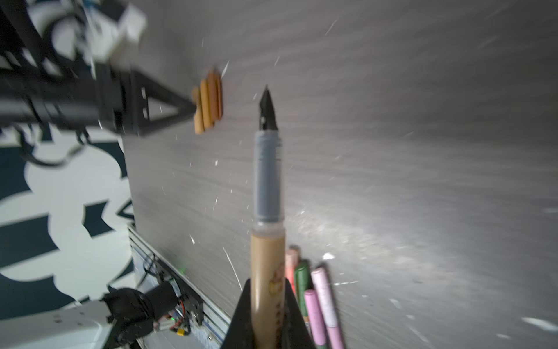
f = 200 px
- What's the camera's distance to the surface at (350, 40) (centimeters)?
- 16.3 cm
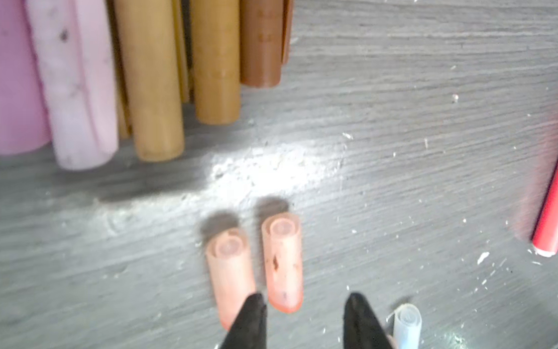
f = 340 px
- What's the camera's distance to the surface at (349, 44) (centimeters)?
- 11.6 cm
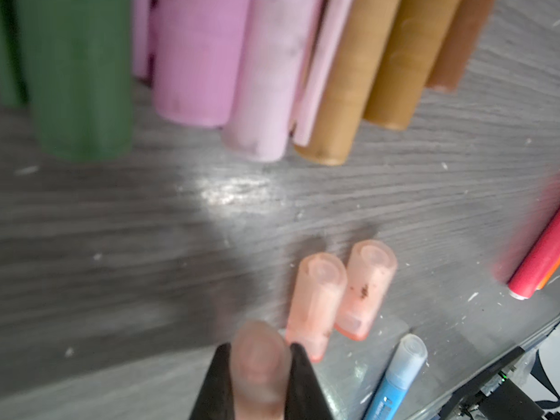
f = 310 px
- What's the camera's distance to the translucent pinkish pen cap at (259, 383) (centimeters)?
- 7.7 cm
